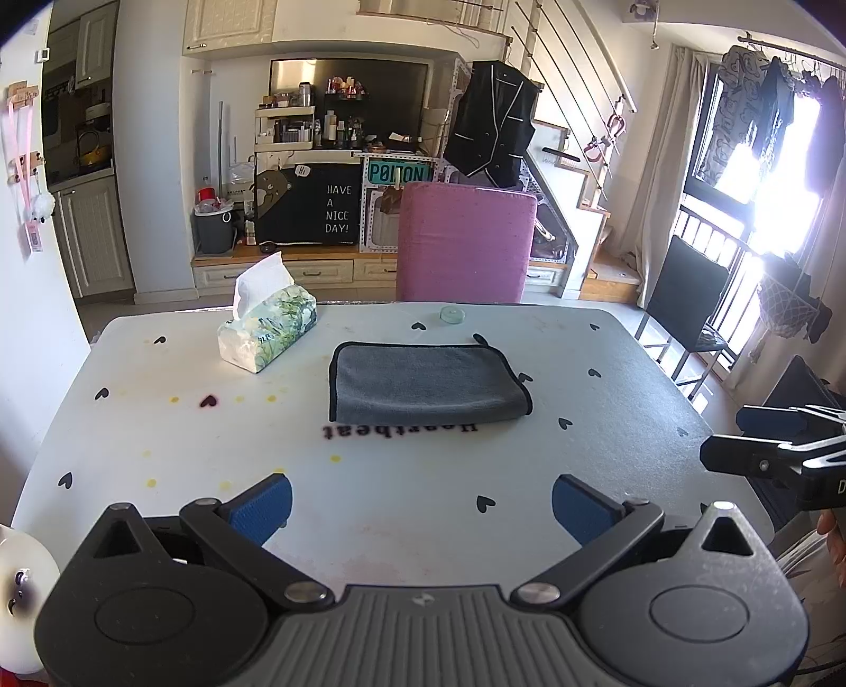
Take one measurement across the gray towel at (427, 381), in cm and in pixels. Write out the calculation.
Real span ≈ 29.2 cm
Opposite edges: (330, 387), (517, 377)
Span in pixels = sqrt((517 - 330)^2 + (387 - 377)^2) = 187 px
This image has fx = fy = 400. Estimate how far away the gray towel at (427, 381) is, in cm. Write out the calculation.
Distance from the camera = focal length * real span / span in pixels = 400 * 29.2 / 187 = 62.5 cm
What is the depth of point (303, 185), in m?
1.879
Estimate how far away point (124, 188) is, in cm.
150.4
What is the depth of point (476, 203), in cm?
185.7
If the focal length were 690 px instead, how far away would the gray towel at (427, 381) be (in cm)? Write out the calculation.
Distance from the camera = focal length * real span / span in pixels = 690 * 29.2 / 187 = 107.7 cm
